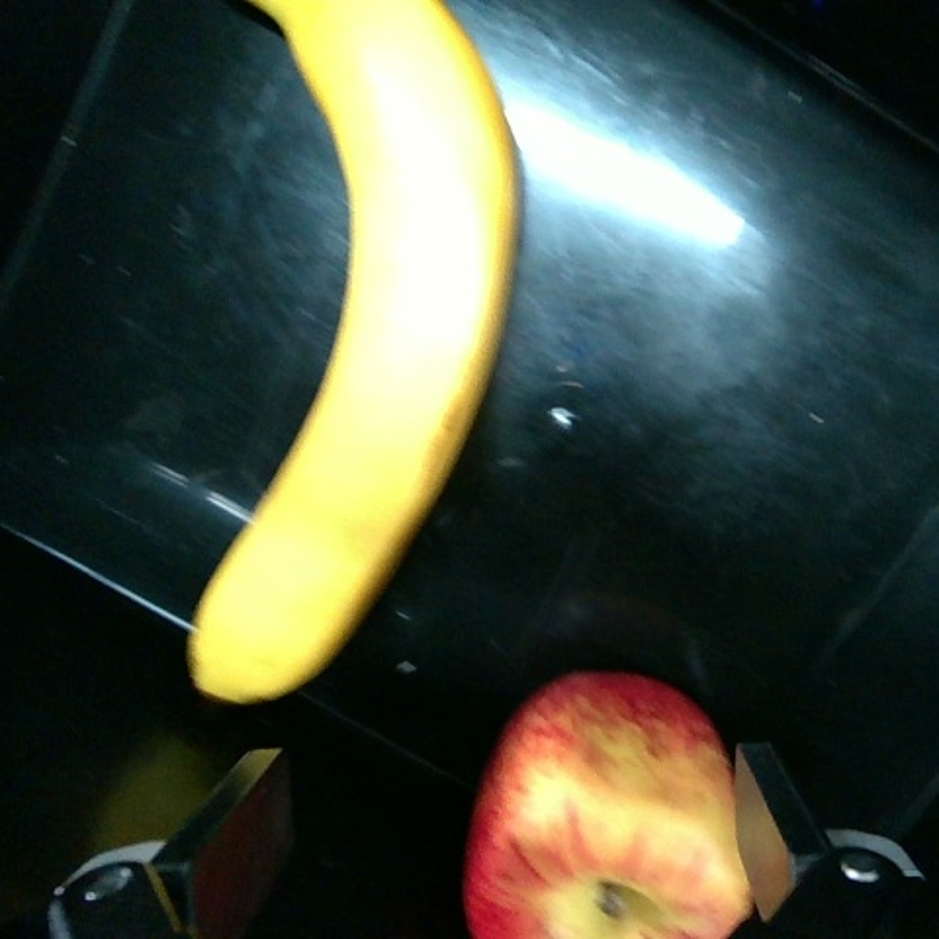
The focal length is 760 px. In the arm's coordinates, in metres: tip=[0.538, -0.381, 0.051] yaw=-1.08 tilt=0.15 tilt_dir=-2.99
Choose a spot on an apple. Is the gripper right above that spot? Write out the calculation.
Apple: pixel (601, 832)
Where the gripper would land: (527, 714)
Offset right in the image ≈ 0.018 m
Offset up in the image ≈ -0.012 m
Image right, in the arm's axes = (cos(yaw), sin(yaw)) = (cos(-1.08), sin(-1.08)) = (0.471, -0.882)
Image up, in the arm's axes = (-sin(yaw), cos(yaw)) = (0.882, 0.471)
Move = offset right × image right + offset up × image up = 0.018 × (0.471, -0.882) + (-0.012) × (0.882, 0.471) = (-0.002, -0.022) m
Target = tip + move = (0.538, -0.381) + (-0.002, -0.022) = (0.536, -0.403) m
Distance to move = √((-0.002)² + (-0.022)²) = 0.022 m
Lined up (within 0.02 m)? 0.022 ≥ 0.02, so no
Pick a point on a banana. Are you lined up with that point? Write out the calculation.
Banana: pixel (396, 77)
Where the gripper would land: (527, 714)
Offset right in the image ≈ -0.022 m
Offset up in the image ≈ 0.143 m
Image right, in the arm's axes = (cos(yaw), sin(yaw)) = (cos(-1.08), sin(-1.08)) = (0.471, -0.882)
Image up, in the arm's axes = (-sin(yaw), cos(yaw)) = (0.882, 0.471)
Move = offset right × image right + offset up × image up = -0.022 × (0.471, -0.882) + 0.143 × (0.882, 0.471) = (0.116, 0.087) m
Target = tip + move = (0.538, -0.381) + (0.116, 0.087) = (0.654, -0.294) m
Distance to move = √(0.116² + 0.087²) = 0.145 m
Lined up (within 0.02 m)? 0.145 ≥ 0.02, so no
